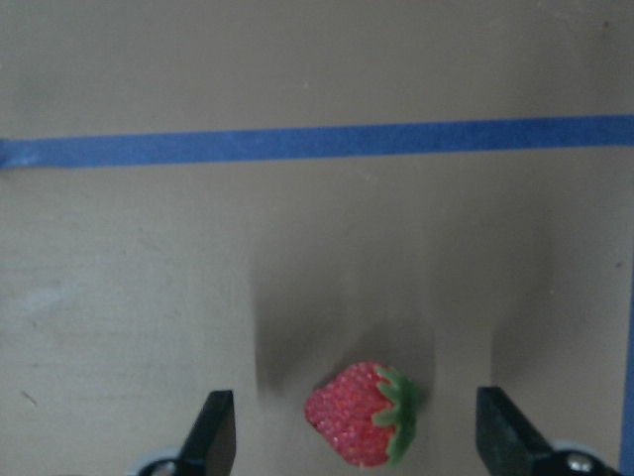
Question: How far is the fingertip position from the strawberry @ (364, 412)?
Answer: Approximately 2.3 centimetres.

